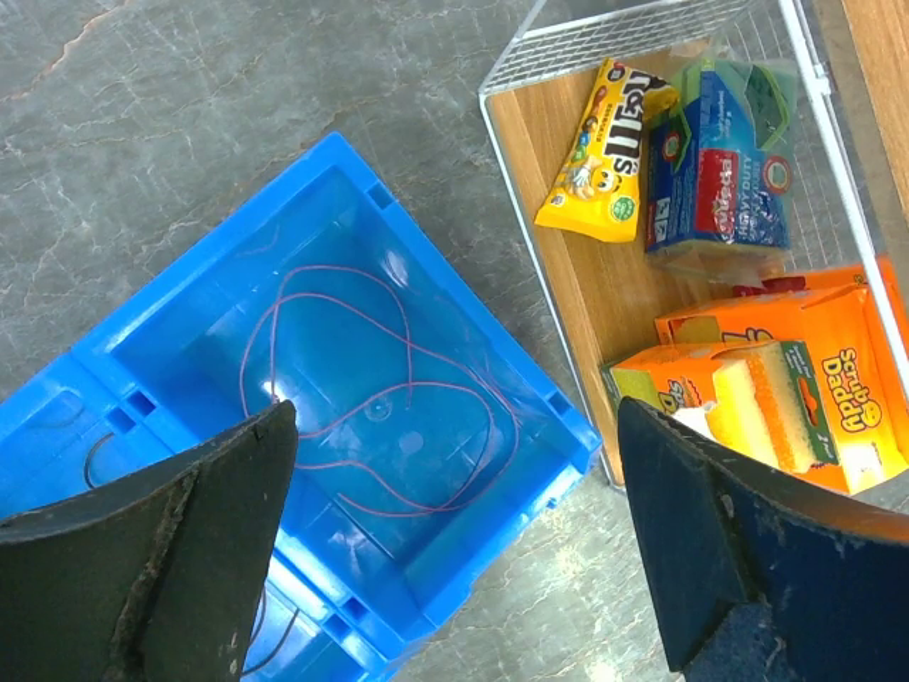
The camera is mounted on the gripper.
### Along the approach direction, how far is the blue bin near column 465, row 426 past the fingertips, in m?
0.12

